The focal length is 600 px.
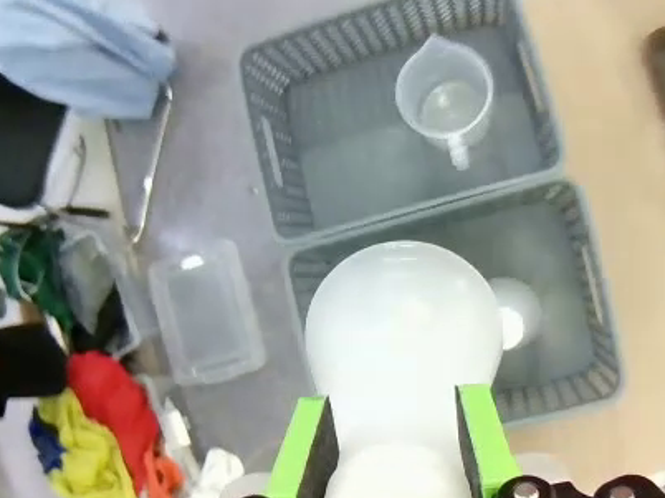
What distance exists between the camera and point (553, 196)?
61.8cm

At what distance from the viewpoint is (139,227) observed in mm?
1832

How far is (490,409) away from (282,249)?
0.50 metres

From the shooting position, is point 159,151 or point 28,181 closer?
point 28,181

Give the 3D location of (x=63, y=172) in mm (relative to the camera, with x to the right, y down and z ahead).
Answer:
(-933, -267, 1936)

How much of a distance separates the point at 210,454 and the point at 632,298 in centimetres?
140.6

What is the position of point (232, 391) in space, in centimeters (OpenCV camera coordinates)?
(-29.5, 41.8, 172.0)

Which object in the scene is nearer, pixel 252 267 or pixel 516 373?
pixel 516 373

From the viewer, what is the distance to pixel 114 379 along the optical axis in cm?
162.6

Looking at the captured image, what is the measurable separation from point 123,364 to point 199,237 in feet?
1.53

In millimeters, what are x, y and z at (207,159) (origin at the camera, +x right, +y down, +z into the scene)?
(-376, -269, 1772)

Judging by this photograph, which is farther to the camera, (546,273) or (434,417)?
(546,273)

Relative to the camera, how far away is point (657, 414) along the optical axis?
24.29 inches

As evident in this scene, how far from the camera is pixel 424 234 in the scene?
27.30 inches

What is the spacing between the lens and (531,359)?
654 mm

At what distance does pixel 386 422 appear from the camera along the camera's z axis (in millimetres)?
150

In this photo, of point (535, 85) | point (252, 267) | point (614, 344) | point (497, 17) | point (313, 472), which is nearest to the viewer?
point (313, 472)

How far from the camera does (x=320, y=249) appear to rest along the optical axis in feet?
2.07

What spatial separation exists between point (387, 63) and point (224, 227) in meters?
1.13

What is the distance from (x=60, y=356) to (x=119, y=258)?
0.37 meters

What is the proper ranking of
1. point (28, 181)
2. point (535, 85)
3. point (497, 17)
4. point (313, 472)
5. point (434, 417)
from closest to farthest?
1. point (313, 472)
2. point (434, 417)
3. point (535, 85)
4. point (497, 17)
5. point (28, 181)

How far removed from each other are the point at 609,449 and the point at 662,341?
142 millimetres

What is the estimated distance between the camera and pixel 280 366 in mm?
1681
